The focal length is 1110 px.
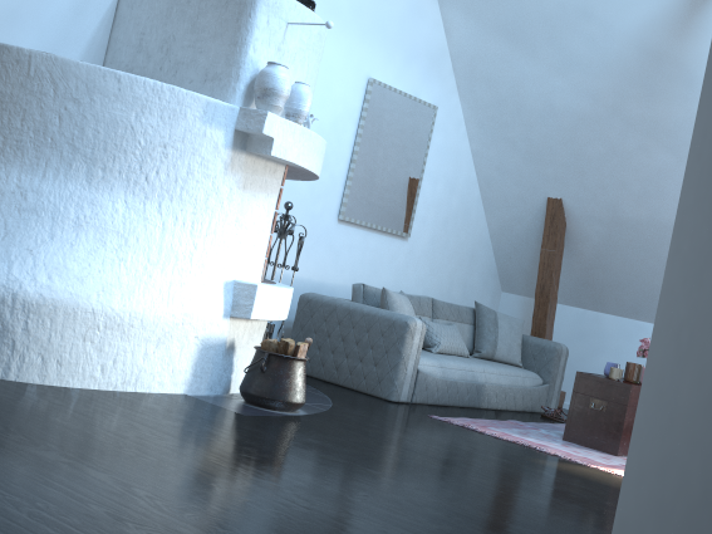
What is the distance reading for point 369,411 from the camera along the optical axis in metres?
7.07

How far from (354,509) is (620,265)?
639cm

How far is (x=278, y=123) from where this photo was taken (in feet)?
20.2

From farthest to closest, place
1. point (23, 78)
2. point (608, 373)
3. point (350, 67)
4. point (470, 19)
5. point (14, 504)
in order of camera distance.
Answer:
1. point (470, 19)
2. point (350, 67)
3. point (608, 373)
4. point (23, 78)
5. point (14, 504)

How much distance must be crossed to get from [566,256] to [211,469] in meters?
6.62

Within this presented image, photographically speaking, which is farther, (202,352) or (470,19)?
(470,19)

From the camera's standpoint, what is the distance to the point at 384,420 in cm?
680

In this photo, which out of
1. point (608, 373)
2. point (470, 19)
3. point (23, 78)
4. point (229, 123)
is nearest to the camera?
point (23, 78)

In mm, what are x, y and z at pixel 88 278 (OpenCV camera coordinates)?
(-1313, 54, 5482)

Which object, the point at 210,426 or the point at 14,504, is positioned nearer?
the point at 14,504

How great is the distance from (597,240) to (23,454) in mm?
7029

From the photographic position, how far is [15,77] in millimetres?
5601

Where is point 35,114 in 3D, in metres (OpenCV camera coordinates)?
(-1.62, -0.77, 5.61)

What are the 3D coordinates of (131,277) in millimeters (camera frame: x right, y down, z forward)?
(-1140, 49, 5663)

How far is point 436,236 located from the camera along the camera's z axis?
33.2 feet

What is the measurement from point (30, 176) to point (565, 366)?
5.52 meters

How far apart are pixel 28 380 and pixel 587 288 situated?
629 cm

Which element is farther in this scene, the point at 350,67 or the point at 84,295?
the point at 350,67

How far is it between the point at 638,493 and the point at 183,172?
378 centimetres

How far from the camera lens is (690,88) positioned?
335 inches

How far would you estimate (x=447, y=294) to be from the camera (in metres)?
10.4

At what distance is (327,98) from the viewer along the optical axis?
8.72m

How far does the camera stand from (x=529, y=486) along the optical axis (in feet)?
18.0
